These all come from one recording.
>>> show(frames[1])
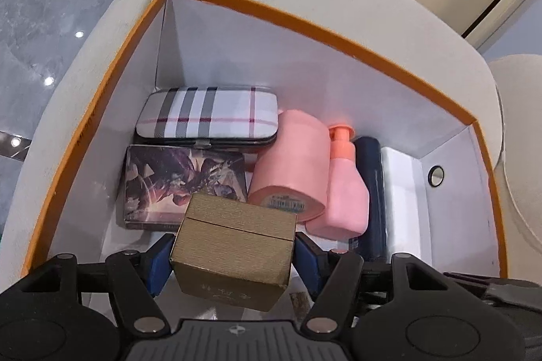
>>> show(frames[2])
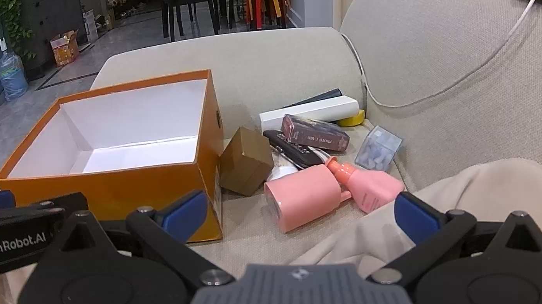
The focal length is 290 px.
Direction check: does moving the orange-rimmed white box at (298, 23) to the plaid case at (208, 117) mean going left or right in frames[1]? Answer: left
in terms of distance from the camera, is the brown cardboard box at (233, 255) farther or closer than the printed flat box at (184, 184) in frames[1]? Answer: closer
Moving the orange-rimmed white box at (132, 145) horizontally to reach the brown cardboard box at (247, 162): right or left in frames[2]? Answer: right
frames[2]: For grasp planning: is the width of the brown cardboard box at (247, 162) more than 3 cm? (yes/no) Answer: yes
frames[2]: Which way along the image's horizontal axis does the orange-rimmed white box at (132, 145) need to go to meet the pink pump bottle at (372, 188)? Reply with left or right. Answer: right
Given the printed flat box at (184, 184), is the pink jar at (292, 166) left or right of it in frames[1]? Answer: right
